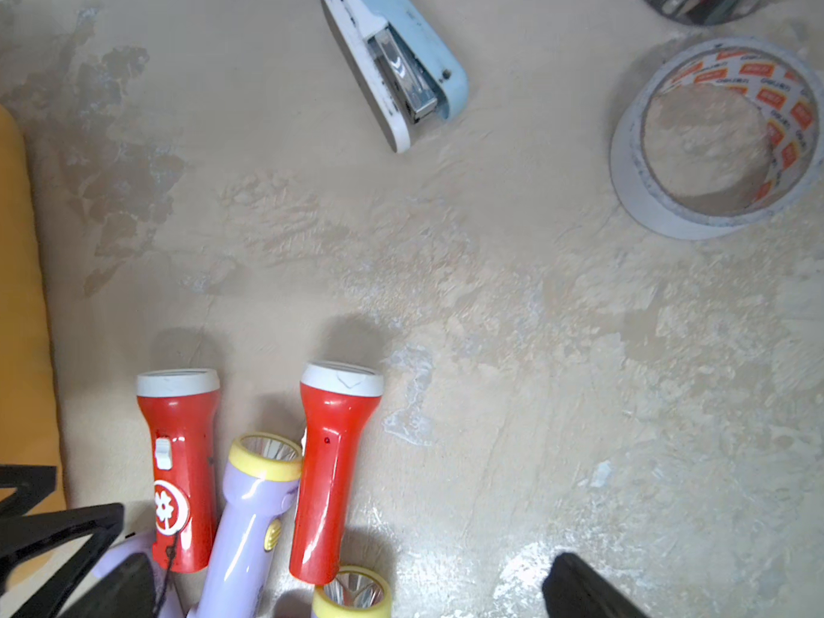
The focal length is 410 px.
1. In the hand cam, gripper up or down to aim squarely at the tape roll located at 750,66?
Up
2. fingers to the lilac torch located at 265,459 how far
A rough figure will do.
15 centimeters
3. How far to the side of the end effector does the red flashlight located at 177,394 lie? A rough figure will do.
Left: 11 centimeters
4. right of the claw: the tape roll?
Yes
